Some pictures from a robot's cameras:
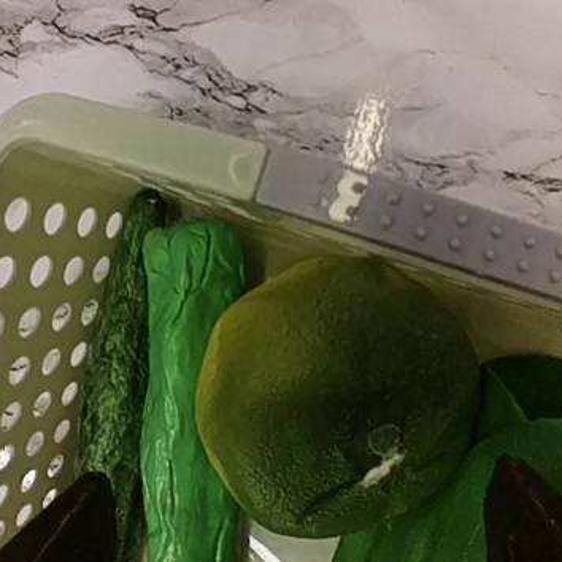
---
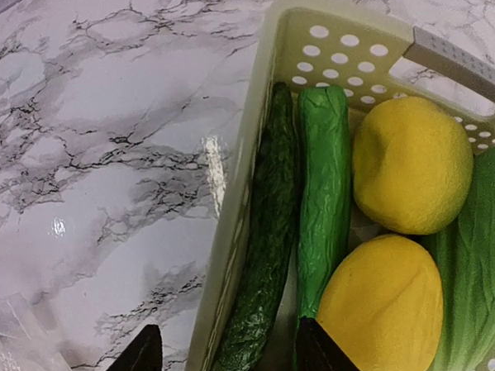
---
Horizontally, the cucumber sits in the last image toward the right.
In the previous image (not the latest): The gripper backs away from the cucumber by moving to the right.
